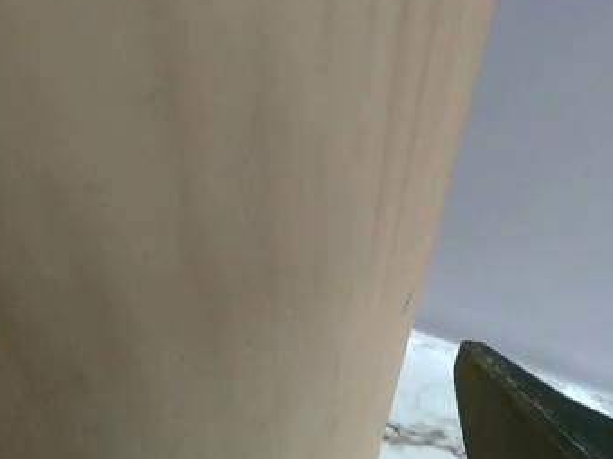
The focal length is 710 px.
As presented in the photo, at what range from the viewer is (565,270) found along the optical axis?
0.433 meters

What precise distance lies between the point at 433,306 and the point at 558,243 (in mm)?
111

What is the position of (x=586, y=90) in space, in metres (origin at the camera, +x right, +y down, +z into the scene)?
(0.134, -0.066, 0.343)

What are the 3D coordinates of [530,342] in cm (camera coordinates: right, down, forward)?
(15.6, 7.9, 48.9)

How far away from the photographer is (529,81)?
34.9cm

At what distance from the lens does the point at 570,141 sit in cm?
36.7

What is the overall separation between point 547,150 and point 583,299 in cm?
11.9

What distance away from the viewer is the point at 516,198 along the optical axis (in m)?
0.406

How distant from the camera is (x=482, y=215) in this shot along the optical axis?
42.4cm

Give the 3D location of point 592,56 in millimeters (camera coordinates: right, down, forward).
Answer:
(131, -79, 329)

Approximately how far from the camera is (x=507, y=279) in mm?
456

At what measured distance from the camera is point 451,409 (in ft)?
1.542

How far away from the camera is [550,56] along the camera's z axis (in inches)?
13.22

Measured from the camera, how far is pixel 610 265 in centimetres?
41.6
